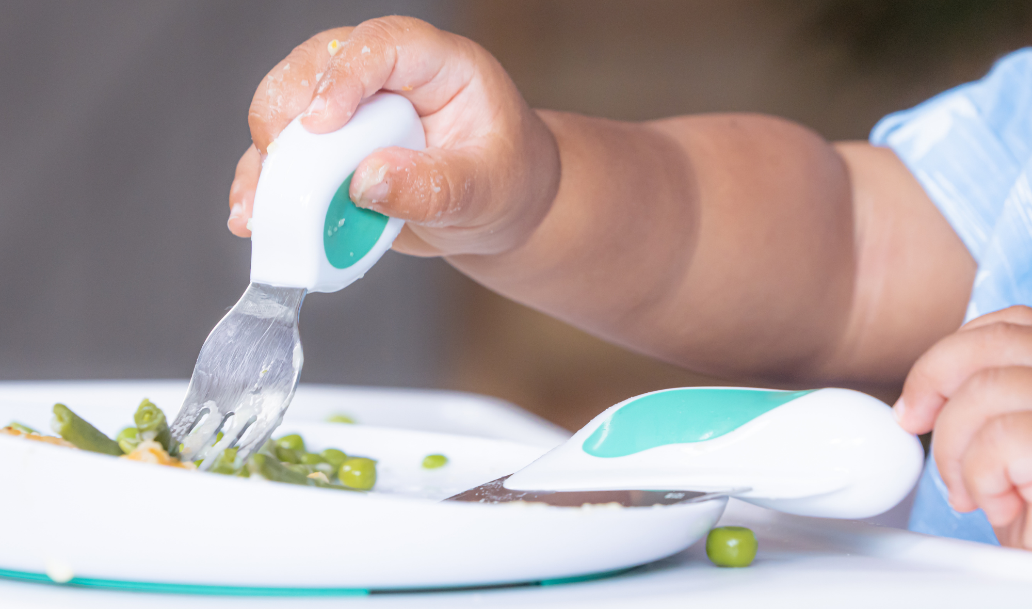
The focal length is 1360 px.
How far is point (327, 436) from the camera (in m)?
0.336
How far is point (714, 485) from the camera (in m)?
0.244
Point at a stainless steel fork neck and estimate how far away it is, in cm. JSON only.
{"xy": [243, 375], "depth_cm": 26.1}
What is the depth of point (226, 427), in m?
0.263
